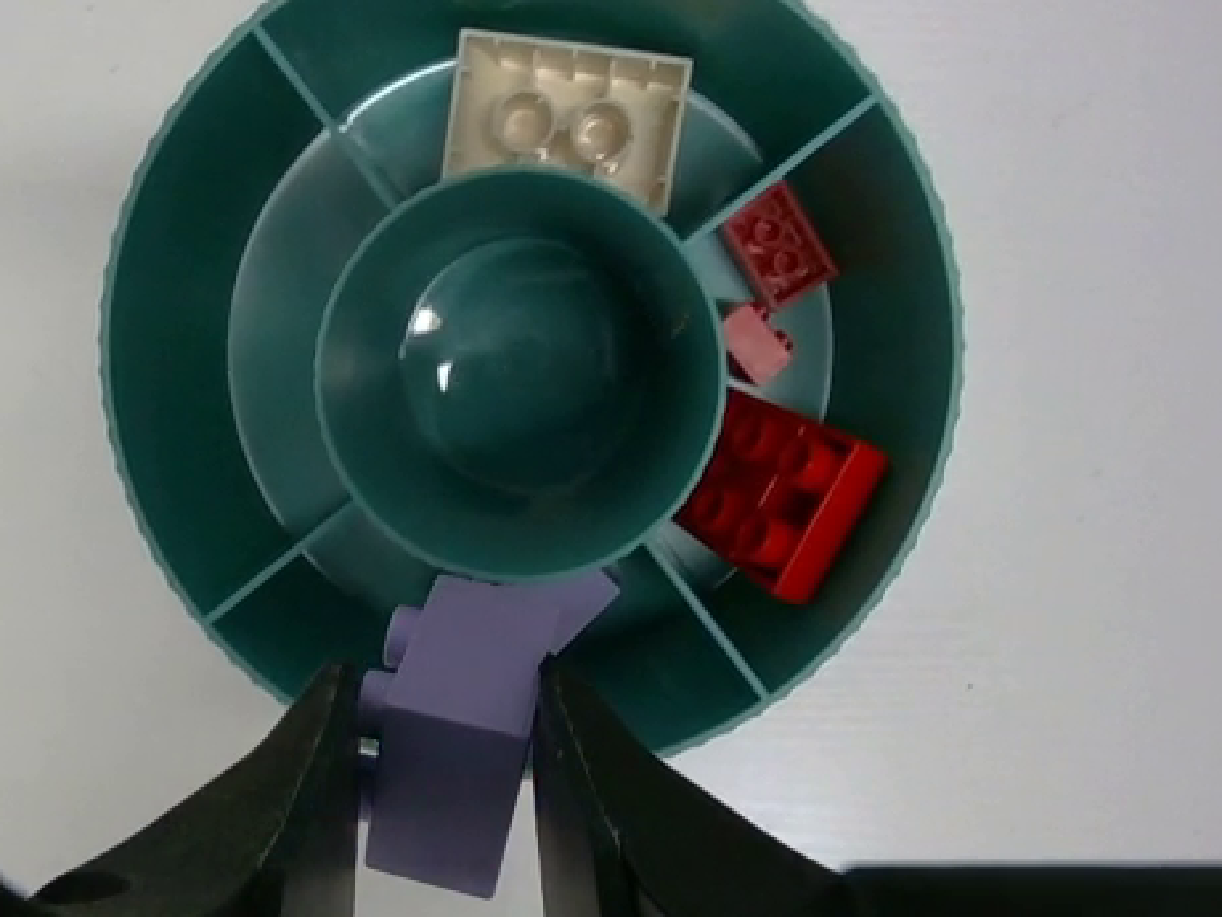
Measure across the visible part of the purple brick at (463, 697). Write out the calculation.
True size ~ 4.3 cm
Opposite edges: (395, 872), (508, 586)
Size in pixels = sqrt((508 - 395)**2 + (872 - 586)**2) = 308 px
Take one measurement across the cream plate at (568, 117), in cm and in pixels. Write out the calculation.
True size ~ 4.8 cm
Opposite edges: (451, 97), (678, 137)
Size in pixels = sqrt((678 - 451)**2 + (137 - 97)**2) = 230 px
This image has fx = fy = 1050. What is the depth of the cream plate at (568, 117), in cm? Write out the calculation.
Distance from the camera = focal length * true size / size in pixels = 1050 * 4.8 / 230 = 21.9 cm
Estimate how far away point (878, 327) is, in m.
0.208
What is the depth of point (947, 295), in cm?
17.5
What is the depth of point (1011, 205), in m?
0.257
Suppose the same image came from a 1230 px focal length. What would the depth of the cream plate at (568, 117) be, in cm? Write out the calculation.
Distance from the camera = focal length * true size / size in pixels = 1230 * 4.8 / 230 = 25.7 cm
